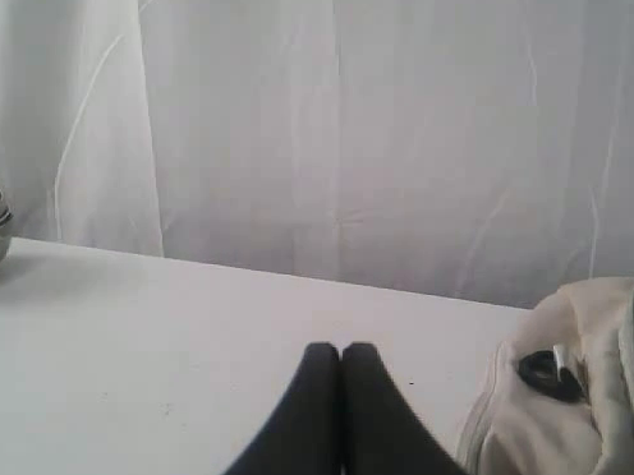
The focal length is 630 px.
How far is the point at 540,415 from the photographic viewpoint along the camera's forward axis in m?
0.29

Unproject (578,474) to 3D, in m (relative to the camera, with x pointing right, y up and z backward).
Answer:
(0.103, -0.093, -0.250)

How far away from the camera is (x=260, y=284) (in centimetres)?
74.8

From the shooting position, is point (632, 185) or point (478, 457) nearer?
point (478, 457)

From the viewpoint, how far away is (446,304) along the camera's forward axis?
722 mm

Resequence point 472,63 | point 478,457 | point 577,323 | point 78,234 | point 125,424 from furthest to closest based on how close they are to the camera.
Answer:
point 78,234 → point 472,63 → point 125,424 → point 577,323 → point 478,457

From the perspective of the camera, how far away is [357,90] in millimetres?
744

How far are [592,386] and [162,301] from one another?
48.9 centimetres

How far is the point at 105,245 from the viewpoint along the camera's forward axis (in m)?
0.92

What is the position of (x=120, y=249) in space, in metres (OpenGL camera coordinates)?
(-0.281, -0.017, -0.913)

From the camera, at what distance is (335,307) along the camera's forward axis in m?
0.70

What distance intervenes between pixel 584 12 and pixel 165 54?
492mm

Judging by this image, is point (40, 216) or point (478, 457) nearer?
point (478, 457)

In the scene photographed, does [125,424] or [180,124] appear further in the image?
[180,124]

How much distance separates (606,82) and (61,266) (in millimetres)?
664

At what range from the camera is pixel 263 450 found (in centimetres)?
8.1

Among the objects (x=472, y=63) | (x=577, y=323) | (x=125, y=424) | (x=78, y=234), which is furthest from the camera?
(x=78, y=234)

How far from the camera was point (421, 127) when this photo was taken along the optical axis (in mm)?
741

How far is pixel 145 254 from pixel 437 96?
46.5 centimetres

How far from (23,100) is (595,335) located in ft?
2.64

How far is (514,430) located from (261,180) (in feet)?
1.93

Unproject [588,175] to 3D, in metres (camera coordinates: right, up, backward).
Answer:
(0.309, 0.071, -0.711)

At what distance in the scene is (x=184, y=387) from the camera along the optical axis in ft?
1.77
